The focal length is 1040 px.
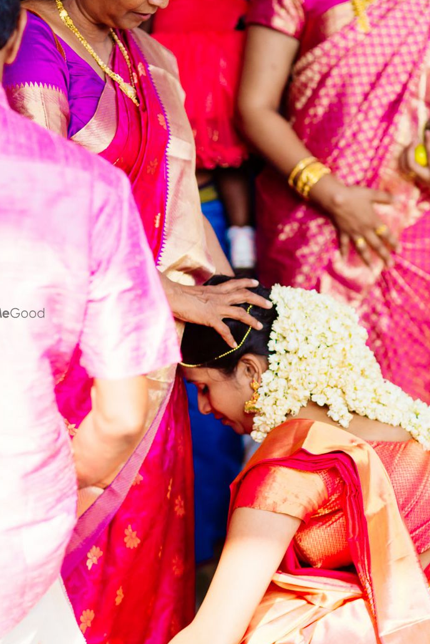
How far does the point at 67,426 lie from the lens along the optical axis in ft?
6.33

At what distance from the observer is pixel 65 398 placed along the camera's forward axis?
191cm

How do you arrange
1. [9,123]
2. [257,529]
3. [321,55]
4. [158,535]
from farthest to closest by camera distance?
[321,55]
[158,535]
[257,529]
[9,123]

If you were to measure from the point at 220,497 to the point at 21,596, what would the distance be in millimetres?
1714

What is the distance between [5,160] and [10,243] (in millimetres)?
98

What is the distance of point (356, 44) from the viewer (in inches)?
104

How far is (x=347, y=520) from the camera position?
1879 mm

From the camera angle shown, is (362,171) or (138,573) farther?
(362,171)

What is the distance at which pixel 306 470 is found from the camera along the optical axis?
184cm

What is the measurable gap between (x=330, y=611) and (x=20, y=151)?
1.08 meters

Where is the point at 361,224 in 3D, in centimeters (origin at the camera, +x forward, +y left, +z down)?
(265, -37, -25)

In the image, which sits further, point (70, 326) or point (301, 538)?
point (301, 538)

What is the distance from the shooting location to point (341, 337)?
76.4 inches

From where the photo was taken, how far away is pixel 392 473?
6.25 feet

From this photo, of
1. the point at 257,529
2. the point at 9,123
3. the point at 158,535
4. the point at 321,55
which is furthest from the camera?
the point at 321,55

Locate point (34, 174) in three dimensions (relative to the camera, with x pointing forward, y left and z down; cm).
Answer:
(125, 22, -18)

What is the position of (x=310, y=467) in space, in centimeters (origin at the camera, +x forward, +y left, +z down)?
(184, -17, 26)

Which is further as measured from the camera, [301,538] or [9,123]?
[301,538]

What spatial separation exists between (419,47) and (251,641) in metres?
1.55

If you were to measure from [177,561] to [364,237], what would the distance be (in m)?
0.97

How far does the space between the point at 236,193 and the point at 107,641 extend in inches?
51.4

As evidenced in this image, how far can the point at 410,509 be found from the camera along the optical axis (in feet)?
6.24

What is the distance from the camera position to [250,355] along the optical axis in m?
1.96
